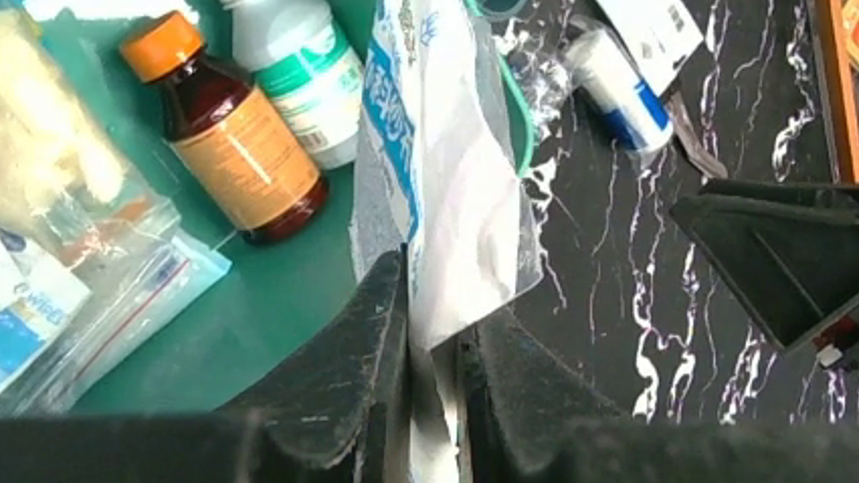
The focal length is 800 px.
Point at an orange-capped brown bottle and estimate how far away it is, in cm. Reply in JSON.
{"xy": [227, 132], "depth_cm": 31.0}
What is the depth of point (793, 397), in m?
0.67
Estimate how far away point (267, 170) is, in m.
0.32
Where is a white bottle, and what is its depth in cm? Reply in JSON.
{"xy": [290, 41], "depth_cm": 32.1}
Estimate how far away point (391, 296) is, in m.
0.12
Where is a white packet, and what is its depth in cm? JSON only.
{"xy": [439, 186], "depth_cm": 11.6}
